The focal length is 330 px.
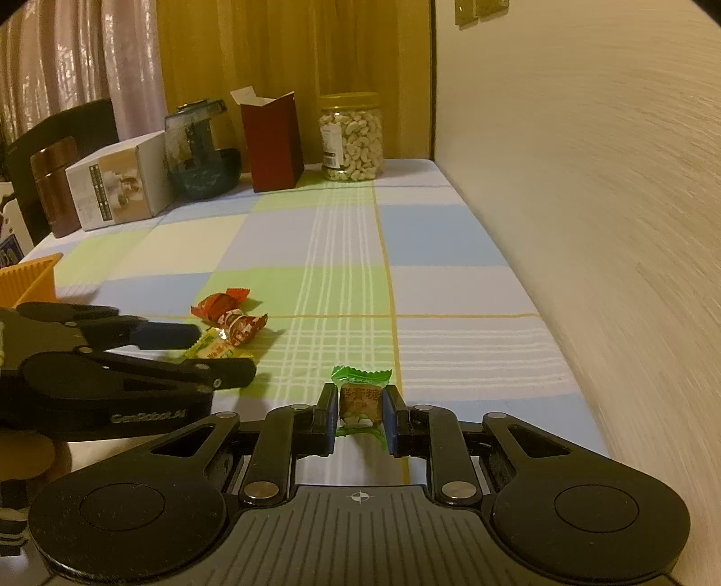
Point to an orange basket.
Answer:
(32,281)

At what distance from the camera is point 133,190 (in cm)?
44.4

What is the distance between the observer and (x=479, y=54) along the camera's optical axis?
29.3 cm

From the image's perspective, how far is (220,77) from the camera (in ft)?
1.541

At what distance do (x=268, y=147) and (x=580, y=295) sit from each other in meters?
0.448

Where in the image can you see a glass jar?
(200, 150)

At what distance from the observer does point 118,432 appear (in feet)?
0.333

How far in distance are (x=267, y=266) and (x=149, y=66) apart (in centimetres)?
154.5

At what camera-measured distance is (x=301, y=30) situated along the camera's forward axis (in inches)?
16.81

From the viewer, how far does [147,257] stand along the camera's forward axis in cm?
36.8

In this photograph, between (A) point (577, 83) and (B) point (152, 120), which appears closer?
(A) point (577, 83)

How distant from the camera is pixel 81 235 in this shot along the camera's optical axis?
46.6 cm

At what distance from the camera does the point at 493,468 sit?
72 mm

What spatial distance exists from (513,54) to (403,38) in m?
0.333

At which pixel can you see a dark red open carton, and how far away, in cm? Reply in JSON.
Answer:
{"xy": [272, 142], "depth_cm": 44.3}

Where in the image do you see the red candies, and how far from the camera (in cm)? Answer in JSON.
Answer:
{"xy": [227, 313], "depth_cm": 24.6}

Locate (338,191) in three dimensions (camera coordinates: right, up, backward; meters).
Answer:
(-0.030, 0.174, -0.468)

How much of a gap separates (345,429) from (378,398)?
0.063ft

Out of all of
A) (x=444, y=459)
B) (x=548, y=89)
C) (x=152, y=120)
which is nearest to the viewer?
(x=444, y=459)

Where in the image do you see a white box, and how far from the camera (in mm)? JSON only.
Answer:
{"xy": [120, 182], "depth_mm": 431}

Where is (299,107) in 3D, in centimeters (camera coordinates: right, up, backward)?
(-10.6, 36.8, -52.2)

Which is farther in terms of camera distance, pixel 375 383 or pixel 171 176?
pixel 171 176

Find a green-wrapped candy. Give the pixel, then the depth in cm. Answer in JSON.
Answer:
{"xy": [359, 397], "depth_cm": 13.8}
